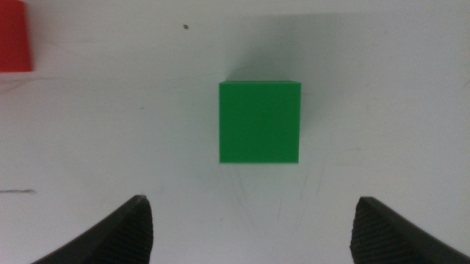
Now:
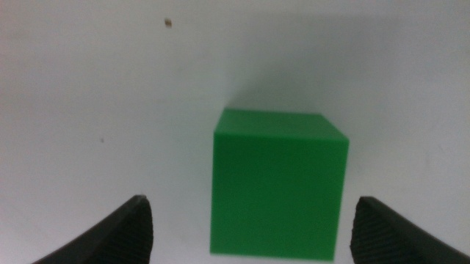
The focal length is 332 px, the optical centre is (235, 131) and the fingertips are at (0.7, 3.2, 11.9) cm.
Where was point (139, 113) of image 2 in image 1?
[167, 88]
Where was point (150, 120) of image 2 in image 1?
[175, 92]
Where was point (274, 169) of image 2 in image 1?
[257, 104]
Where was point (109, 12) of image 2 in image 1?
[146, 21]
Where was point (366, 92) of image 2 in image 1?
[319, 63]
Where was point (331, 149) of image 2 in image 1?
[291, 91]
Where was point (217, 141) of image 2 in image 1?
[221, 90]
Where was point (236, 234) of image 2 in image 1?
[237, 148]
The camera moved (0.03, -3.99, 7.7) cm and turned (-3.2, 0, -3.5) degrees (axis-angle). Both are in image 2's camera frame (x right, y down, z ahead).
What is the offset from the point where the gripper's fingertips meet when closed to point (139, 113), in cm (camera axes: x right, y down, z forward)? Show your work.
In image 1: (167, 88)
Lens distortion: small
Corrected for the turn = (167, 88) rotated by (3.2, 0, 3.5) degrees = (170, 65)
Disparity in y = 65 - 113 = -48 px
Pixels from centre = 65 - 131 = -66 px
Depth = (focal length × move down - pixels from centre × move ahead) / disparity = (332 × (-3.99) - (-66) × 7.7) / (-48) = (-1324.68 - (-508.2)) / (-48) = -816.48 / (-48) = 17.0 cm
Right of the camera = (x - centre x) × depth / focal length = (139 - 235) × 17.0 / 332 = -4.9 cm
Down from the camera = (y - centre y) × depth / focal length = (113 - 131) × 17.0 / 332 = -0.9 cm
From the fingertips = (right, down, depth) - fingertips = (-4.9, -0.9, 17.0) - (0.7, 3.2, 11.9) = (-5.6, -4.1, 5.1) cm
Is that point where the fingertips would close? no
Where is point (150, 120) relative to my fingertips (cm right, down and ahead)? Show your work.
In image 1: (175, 92)
Lens distortion: small
Corrected for the turn = (175, 92) rotated by (3.2, 0, 3.5) degrees = (178, 69)
Disparity in y = 69 - 120 = -51 px
Pixels from centre = 69 - 131 = -62 px
Depth = (focal length × move down - pixels from centre × move ahead) / disparity = (332 × (-3.99) - (-62) × 7.7) / (-51) = (-1324.68 - (-477.4)) / (-51) = -847.28 / (-51) = 16.6 cm
Right of the camera = (x - centre x) × depth / focal length = (150 - 235) × 16.6 / 332 = -4.3 cm
Down from the camera = (y - centre y) × depth / focal length = (120 - 131) × 16.6 / 332 = -0.6 cm
From the fingertips = (right, down, depth) - fingertips = (-4.3, -0.6, 16.6) - (0.7, 3.2, 11.9) = (-5.0, -3.8, 4.7) cm
Is that point where the fingertips would close? no
